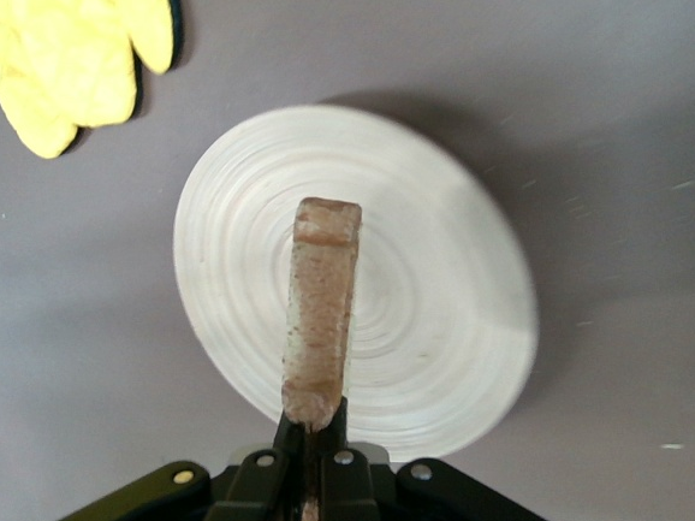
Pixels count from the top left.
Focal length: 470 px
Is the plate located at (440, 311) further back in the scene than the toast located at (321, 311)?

Yes

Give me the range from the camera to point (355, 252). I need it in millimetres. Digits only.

135

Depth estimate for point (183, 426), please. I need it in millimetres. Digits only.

596

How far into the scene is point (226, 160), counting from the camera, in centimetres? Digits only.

35.8

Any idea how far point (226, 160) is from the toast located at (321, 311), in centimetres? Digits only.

25.7

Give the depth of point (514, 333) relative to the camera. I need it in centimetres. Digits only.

31.4

